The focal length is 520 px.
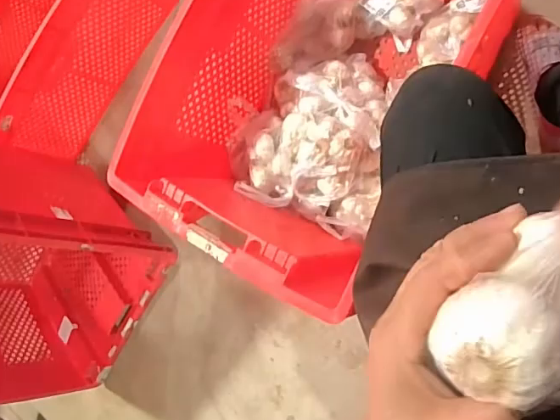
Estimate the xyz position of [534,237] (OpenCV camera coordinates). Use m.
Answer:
(0.110, 0.012, 0.208)

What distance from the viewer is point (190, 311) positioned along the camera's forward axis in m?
1.03

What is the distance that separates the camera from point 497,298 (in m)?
0.19

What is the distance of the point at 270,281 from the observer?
629 millimetres

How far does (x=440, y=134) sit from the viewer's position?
40.3 centimetres

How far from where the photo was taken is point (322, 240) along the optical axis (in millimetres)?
845

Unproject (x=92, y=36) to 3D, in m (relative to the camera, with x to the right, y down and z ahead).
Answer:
(-0.409, -0.345, 0.988)

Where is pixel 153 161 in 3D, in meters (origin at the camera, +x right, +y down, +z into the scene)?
(-0.201, -0.074, 0.793)

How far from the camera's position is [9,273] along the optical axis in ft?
3.72

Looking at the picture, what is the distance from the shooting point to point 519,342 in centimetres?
18.1

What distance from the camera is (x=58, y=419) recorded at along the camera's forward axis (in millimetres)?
1196

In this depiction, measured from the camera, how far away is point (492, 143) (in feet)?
1.32
